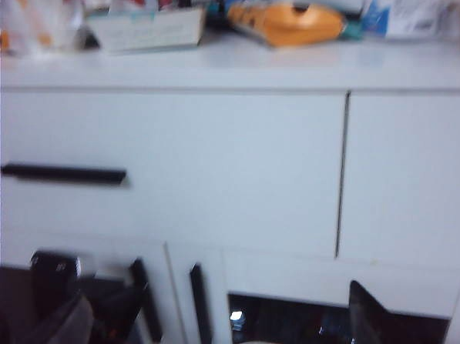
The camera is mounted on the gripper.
The gap from the gripper tips to the handle near x=25, y=171 is around 36 cm.
